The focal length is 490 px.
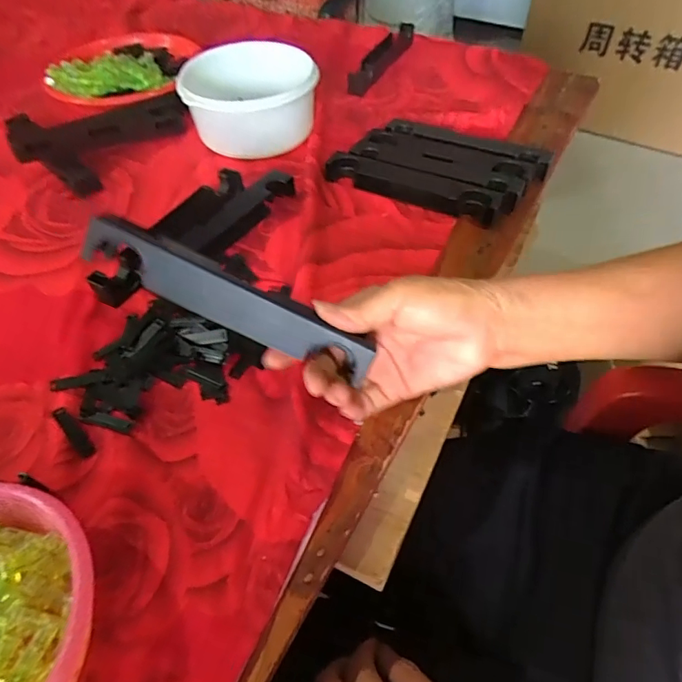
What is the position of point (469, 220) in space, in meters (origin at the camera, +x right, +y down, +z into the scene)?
(0.133, -0.124, 0.507)

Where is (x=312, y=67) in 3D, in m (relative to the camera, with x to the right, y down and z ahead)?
(-0.034, -0.330, 0.592)

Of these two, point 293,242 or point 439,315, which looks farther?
point 293,242

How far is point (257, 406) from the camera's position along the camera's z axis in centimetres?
38.1

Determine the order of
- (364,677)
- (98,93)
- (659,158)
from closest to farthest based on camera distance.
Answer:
(364,677)
(98,93)
(659,158)

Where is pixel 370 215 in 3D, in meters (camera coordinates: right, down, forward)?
(0.032, -0.135, 0.526)

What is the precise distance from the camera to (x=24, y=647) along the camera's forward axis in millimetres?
267

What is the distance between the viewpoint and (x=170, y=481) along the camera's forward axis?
35.2 cm

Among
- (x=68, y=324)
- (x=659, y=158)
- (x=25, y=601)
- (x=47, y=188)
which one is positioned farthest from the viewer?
(x=659, y=158)

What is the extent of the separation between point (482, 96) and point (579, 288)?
17.64 inches

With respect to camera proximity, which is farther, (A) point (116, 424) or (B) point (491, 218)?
(B) point (491, 218)

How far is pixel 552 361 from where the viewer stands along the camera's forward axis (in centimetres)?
33.9

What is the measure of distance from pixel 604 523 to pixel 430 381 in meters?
0.162

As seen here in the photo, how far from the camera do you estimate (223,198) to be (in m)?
0.521

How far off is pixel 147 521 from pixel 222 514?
0.168 ft

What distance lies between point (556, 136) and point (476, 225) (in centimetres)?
21.6

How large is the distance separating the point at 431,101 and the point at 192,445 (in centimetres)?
56.2

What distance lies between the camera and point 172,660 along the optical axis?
0.283 meters

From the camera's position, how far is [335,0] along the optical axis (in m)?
0.957

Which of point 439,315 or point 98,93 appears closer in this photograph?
point 439,315

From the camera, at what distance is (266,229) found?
20.44 inches

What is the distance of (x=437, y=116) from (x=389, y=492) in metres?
0.514

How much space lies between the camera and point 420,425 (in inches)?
15.40
